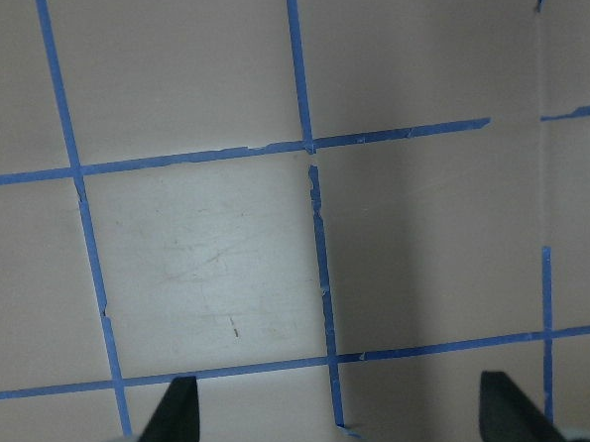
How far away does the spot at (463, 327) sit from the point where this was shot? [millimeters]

~509mm

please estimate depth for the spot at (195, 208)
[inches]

~19.0in

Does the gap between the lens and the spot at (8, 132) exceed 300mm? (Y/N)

Y

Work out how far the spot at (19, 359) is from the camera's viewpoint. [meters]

~0.513m

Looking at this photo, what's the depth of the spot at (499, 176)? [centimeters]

~47.8cm

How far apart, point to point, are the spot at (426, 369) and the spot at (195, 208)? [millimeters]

~313mm

